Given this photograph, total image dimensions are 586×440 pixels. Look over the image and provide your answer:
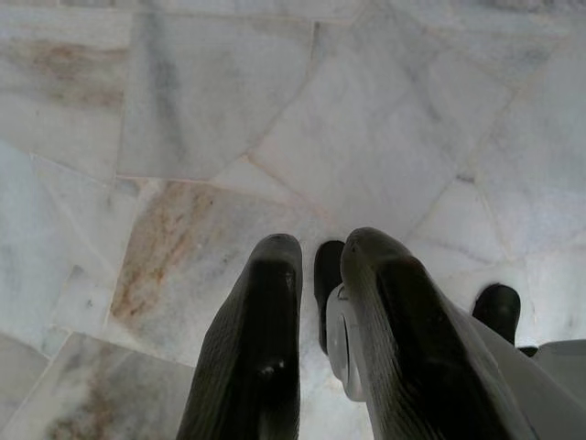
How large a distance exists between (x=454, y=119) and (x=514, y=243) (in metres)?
0.245

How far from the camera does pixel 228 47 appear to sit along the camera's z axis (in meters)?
0.697

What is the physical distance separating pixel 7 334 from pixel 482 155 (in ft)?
3.061

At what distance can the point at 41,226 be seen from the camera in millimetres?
699

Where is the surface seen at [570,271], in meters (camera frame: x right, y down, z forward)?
(0.482, 0.087, 0.660)

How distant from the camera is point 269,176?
68.0 centimetres

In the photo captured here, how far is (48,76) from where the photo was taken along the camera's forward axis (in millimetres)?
713

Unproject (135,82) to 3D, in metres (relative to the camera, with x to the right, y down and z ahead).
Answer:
(-0.305, -0.262, 0.701)

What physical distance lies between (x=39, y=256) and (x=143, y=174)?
24.9 cm

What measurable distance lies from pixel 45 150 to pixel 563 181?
958 millimetres

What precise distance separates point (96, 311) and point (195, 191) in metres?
0.286

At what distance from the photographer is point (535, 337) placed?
0.655m

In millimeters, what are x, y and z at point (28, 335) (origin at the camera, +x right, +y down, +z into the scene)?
(-499, 209, 692)

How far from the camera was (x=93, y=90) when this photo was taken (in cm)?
70.5

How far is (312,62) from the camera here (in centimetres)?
68.9

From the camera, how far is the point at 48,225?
698 millimetres

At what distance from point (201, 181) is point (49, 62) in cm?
38.2

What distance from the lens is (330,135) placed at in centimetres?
68.1
